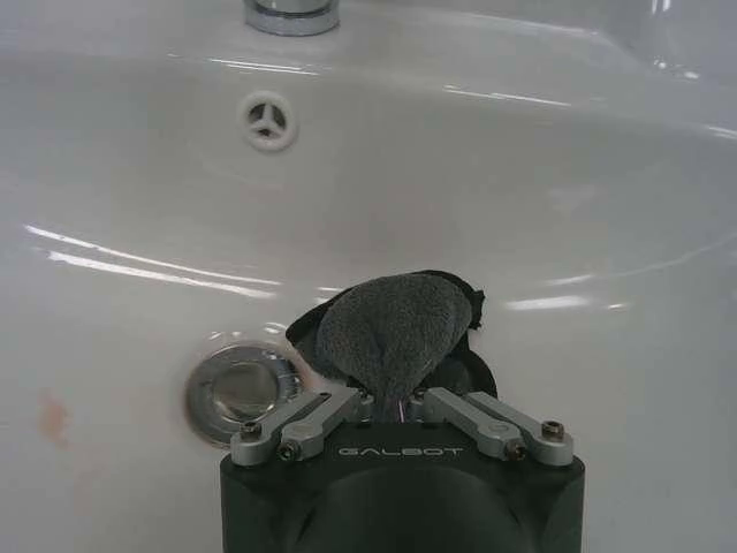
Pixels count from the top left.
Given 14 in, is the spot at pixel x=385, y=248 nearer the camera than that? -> Yep.
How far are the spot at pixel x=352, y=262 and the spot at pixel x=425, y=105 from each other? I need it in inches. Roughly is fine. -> 4
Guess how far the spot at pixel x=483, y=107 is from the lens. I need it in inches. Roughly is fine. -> 9
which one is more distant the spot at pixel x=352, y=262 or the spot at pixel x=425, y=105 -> spot at pixel x=352, y=262
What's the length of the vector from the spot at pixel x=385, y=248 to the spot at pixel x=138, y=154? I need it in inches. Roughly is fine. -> 6
